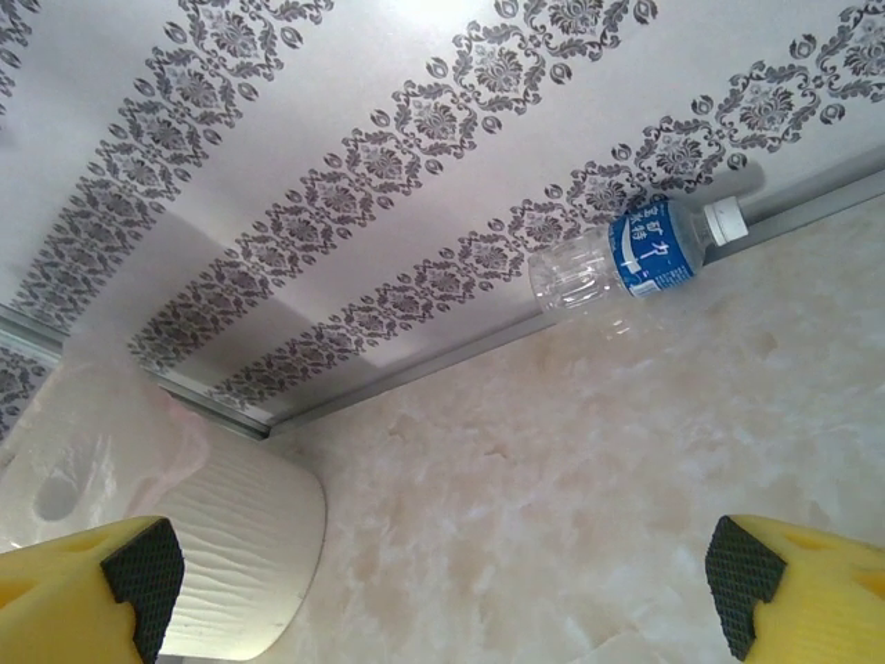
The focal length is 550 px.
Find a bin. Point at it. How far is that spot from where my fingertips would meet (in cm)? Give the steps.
Where the fingertips would meet: at (446, 543), depth ≈ 9.3 cm
Bin: at (208, 554), depth ≈ 50.4 cm
Forward = object depth - fingertip depth = 50.4 - 9.3 = 41.1 cm
Right of the fingertips ≈ -22.0 cm
Down from the fingertips ≈ 16.7 cm
Total distance = √(forward² + right² + down²) = √(41.1² + (-22.0)² + 16.7²) = 49.5 cm
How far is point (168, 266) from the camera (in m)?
0.582
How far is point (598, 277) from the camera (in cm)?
42.4
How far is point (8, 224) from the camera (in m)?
0.560
